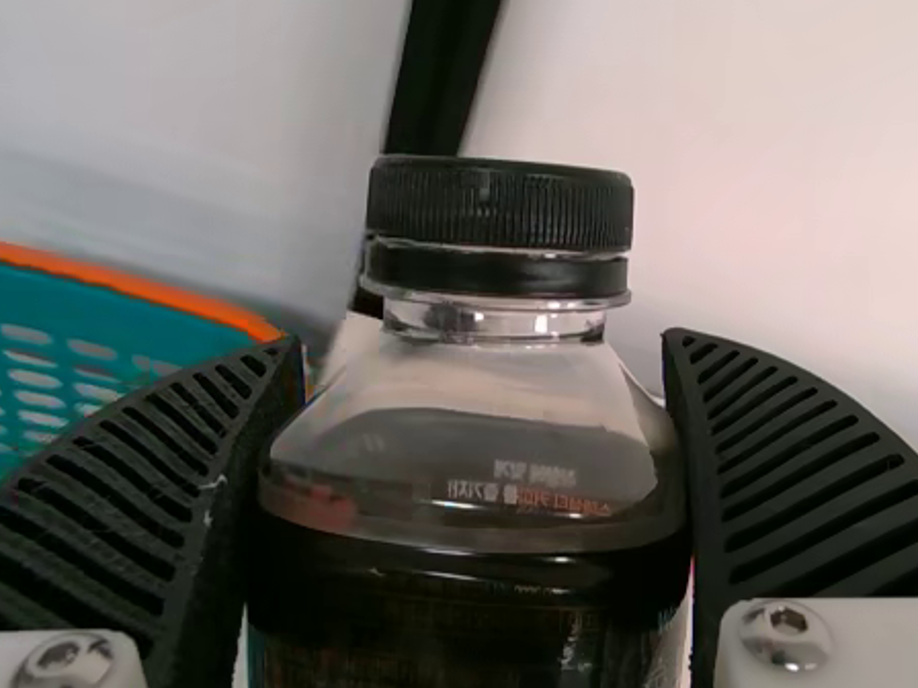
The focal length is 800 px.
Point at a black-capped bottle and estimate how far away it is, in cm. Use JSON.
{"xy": [472, 555], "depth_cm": 8.5}
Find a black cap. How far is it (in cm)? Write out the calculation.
Pixel: (435, 207)
Opposite edges: (367, 218), (630, 238)
Span in pixels = sqrt((630 - 367)**2 + (238 - 218)**2) = 264 px
Physical span ~ 3.6 cm
Depth = focal length * physical span / span in pixels = 800 * 3.6 / 264 = 10.9 cm
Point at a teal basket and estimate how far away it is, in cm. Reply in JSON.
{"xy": [7, 351], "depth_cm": 44.1}
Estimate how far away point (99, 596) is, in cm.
7.8
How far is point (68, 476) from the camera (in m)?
0.092
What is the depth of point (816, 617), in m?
0.069
